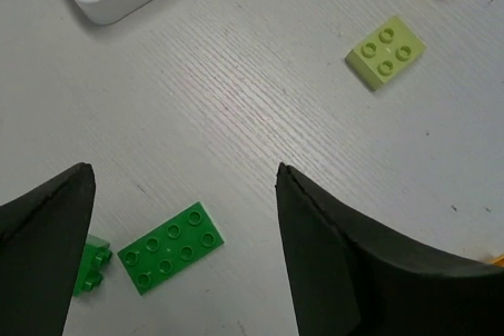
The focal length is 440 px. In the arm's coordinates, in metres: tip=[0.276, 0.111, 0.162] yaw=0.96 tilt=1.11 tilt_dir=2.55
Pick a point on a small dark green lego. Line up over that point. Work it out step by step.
Small dark green lego: at (97, 254)
Going straight down, the gripper lands at: (200, 200)
Error right in the picture ≈ -0.062 m
Error up in the picture ≈ -0.035 m
Picture right, in the arm's axes = (cos(yaw), sin(yaw)) = (cos(0.96), sin(0.96)) = (0.574, 0.819)
Picture up, in the arm's axes = (-sin(yaw), cos(yaw)) = (-0.819, 0.574)
Move = error right × picture right + error up × picture up = -0.062 × (0.574, 0.819) + (-0.035) × (-0.819, 0.574) = (-0.007, -0.071) m
New position = tip + move = (0.276, 0.111) + (-0.007, -0.071) = (0.269, 0.040) m
Length of the move = √((-0.007)² + (-0.071)²) = 0.071 m
Lined up already (within 0.02 m)? 0.071 ≥ 0.02, so no
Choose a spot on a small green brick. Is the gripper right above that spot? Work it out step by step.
Small green brick: at (384, 53)
Going straight down, the gripper lands at: (200, 200)
Error right in the picture ≈ 0.122 m
Error up in the picture ≈ 0.095 m
Picture right, in the arm's axes = (cos(yaw), sin(yaw)) = (cos(0.96), sin(0.96)) = (0.574, 0.819)
Picture up, in the arm's axes = (-sin(yaw), cos(yaw)) = (-0.819, 0.574)
Move = error right × picture right + error up × picture up = 0.122 × (0.574, 0.819) + 0.095 × (-0.819, 0.574) = (-0.008, 0.154) m
New position = tip + move = (0.276, 0.111) + (-0.008, 0.154) = (0.268, 0.265) m
Length of the move = √((-0.008)² + 0.154²) = 0.154 m
Lined up (within 0.02 m)? 0.154 ≥ 0.02, so no
